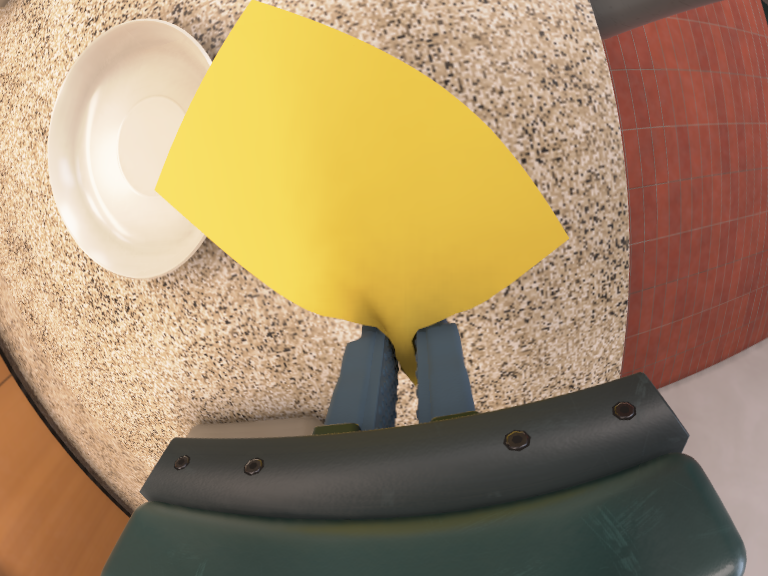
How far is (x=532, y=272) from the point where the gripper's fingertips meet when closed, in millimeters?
157

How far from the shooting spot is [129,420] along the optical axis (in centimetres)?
38.9

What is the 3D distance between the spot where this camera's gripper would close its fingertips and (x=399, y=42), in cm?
18.6

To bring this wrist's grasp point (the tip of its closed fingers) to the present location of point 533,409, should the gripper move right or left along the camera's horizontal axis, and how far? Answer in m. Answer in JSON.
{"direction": "right", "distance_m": 0.017}

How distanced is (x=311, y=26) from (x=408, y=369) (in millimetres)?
127

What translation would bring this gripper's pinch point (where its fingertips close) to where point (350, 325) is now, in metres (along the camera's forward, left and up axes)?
(0.142, 0.038, -0.019)

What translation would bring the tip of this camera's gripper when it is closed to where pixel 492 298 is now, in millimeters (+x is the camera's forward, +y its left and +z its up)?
(123, -78, 4)

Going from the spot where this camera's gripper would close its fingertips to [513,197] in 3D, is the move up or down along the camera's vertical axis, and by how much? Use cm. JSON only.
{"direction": "up", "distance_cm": 4.0}

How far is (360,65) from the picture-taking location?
9.8 cm

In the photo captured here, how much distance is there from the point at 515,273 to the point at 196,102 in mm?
136

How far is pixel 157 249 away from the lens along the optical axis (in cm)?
24.8

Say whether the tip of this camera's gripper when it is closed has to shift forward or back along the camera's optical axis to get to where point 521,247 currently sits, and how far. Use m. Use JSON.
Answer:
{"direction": "back", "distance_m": 0.048}

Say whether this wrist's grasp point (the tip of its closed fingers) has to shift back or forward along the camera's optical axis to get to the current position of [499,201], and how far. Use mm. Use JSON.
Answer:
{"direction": "back", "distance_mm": 50}

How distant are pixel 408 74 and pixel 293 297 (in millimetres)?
86

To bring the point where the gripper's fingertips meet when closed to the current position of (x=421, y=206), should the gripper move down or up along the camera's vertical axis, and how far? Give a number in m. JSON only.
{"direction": "up", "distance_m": 0.037}

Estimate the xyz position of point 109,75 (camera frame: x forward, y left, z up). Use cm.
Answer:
(19.0, 22.7, 17.6)

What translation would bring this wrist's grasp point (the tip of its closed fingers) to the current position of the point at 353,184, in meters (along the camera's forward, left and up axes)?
(-0.044, 0.020, 0.045)

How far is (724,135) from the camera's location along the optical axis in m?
0.879

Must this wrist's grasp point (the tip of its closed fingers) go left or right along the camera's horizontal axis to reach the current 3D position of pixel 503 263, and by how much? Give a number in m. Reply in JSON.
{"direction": "right", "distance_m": 0.028}

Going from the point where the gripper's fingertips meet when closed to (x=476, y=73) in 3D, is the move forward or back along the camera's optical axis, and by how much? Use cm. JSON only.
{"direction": "forward", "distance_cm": 5.4}
